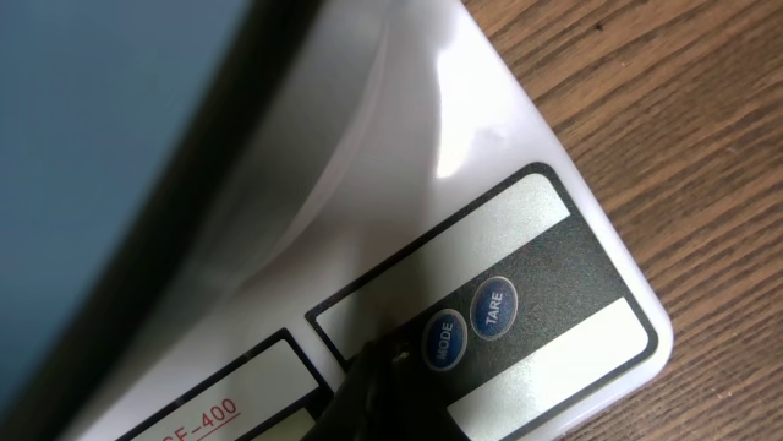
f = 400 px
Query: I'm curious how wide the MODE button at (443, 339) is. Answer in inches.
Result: Approx. 0.4 inches
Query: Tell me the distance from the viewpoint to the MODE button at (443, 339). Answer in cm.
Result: Approx. 9.6 centimetres
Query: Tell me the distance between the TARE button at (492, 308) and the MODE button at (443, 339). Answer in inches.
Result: Approx. 0.6 inches
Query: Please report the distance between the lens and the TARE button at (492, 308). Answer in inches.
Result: Approx. 3.8 inches
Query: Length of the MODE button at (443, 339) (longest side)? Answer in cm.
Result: Approx. 1.5 centimetres
